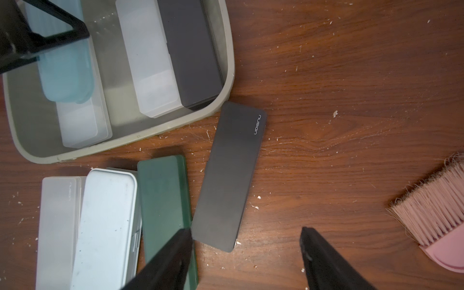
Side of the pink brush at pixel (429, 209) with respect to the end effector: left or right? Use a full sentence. Horizontally, the pink brush at pixel (429, 209) is offset from the gripper to the right.
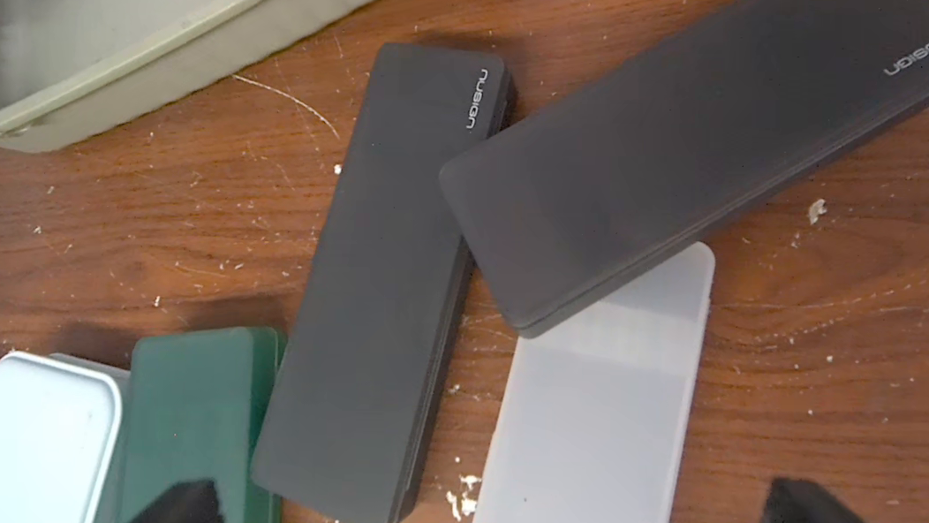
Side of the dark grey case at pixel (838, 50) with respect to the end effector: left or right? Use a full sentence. Horizontally, the dark grey case at pixel (838, 50) is offset from the gripper to the right.
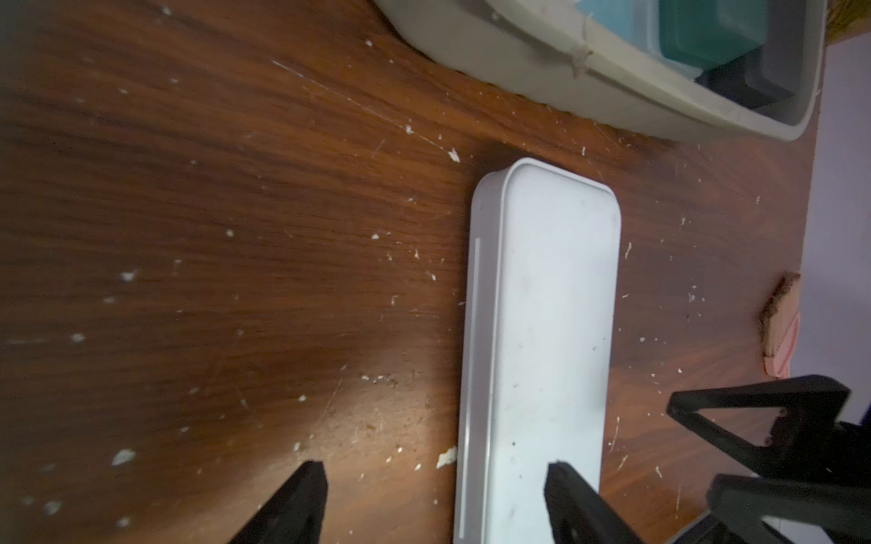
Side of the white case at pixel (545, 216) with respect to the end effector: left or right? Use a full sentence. Horizontally, the white case at pixel (545, 216) is offset from the gripper to the right.
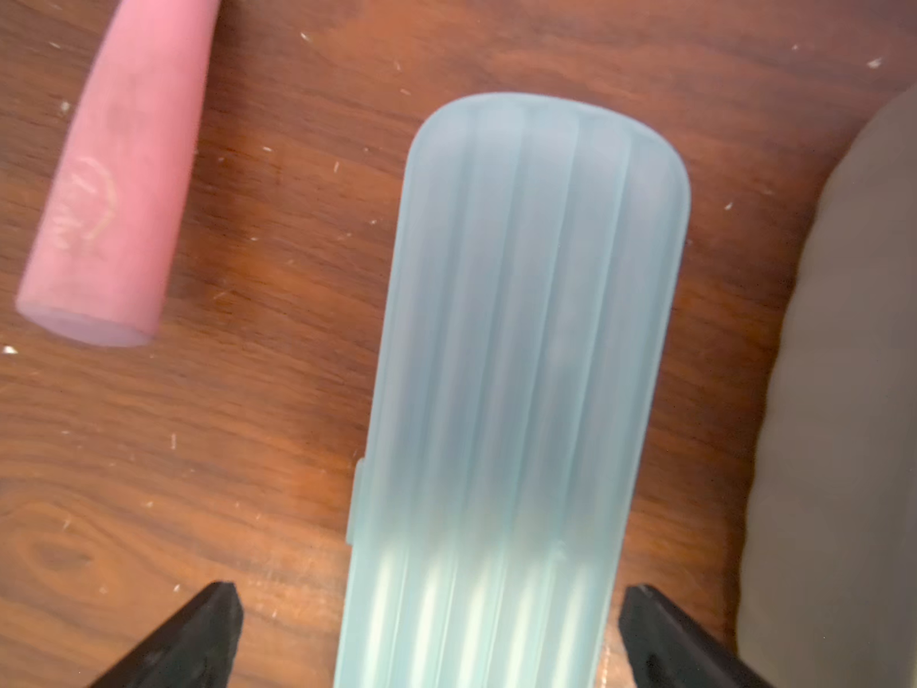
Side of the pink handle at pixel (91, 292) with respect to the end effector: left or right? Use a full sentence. Horizontally, the pink handle at pixel (91, 292) is offset from the gripper to the left.
